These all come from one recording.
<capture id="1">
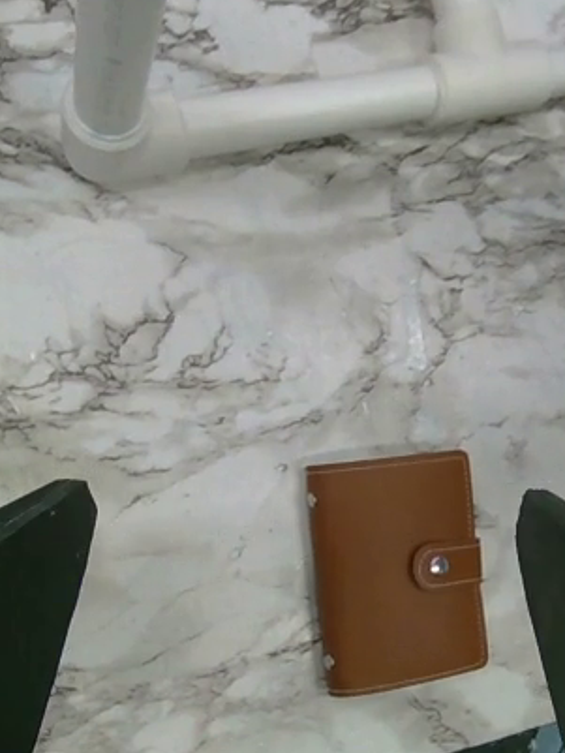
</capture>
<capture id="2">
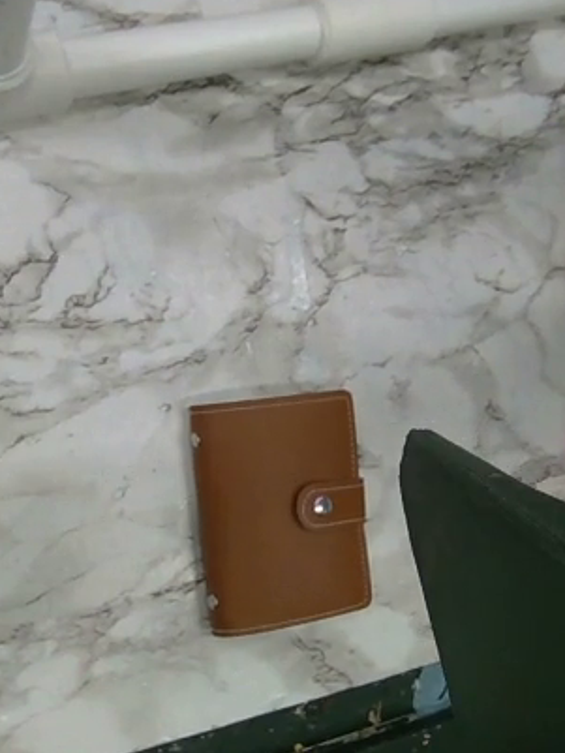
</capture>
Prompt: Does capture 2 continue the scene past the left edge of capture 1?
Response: No.

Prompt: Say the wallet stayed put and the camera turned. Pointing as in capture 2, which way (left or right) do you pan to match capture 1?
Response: Left.

